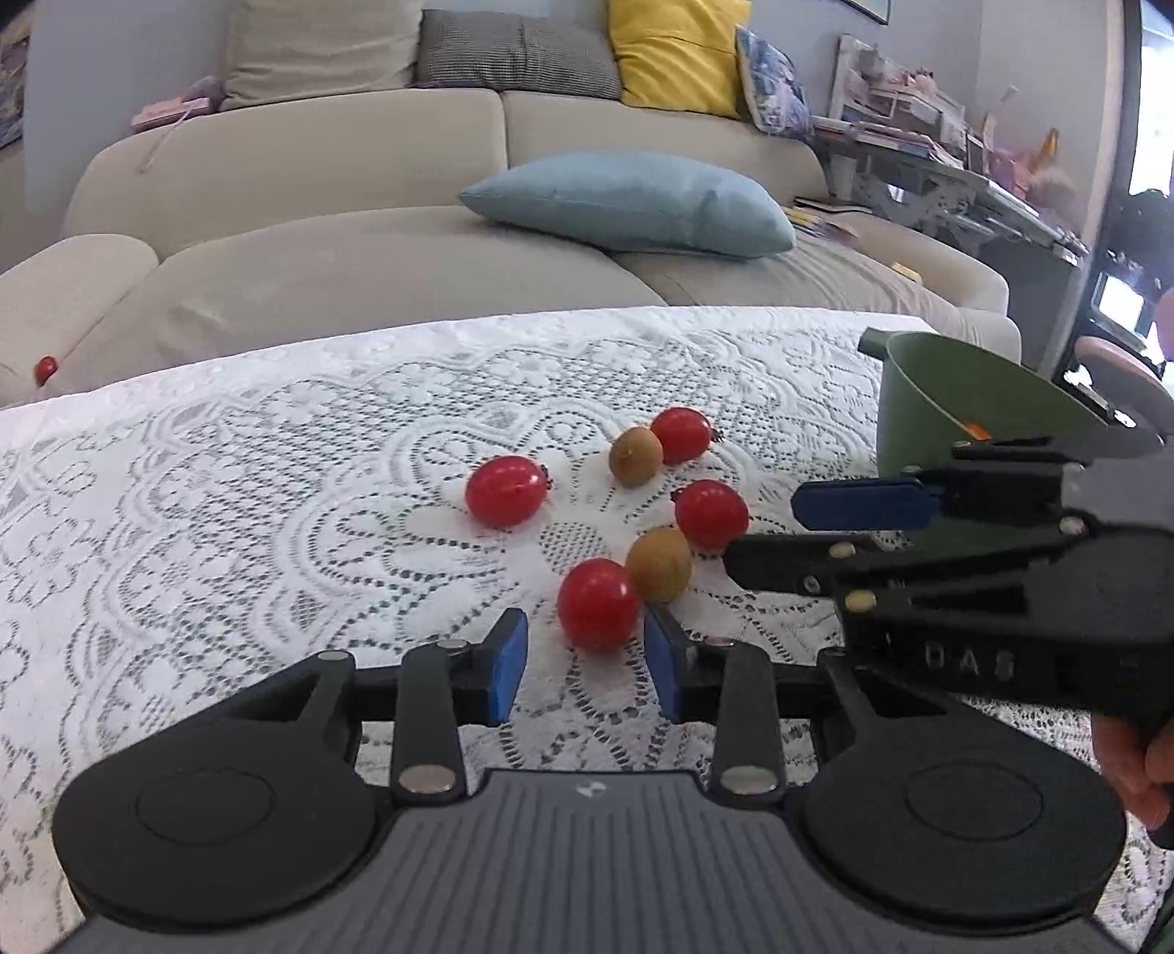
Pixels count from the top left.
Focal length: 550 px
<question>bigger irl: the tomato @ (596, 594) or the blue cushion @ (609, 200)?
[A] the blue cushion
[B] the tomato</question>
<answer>[A]</answer>
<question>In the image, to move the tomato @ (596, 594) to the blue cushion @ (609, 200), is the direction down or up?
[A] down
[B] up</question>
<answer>[B]</answer>
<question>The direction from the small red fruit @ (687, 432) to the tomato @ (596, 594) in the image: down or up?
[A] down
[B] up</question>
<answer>[A]</answer>
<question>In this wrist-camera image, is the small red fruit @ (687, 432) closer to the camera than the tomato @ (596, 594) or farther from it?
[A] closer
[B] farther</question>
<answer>[B]</answer>
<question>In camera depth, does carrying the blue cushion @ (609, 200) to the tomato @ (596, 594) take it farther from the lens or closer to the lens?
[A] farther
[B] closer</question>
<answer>[B]</answer>
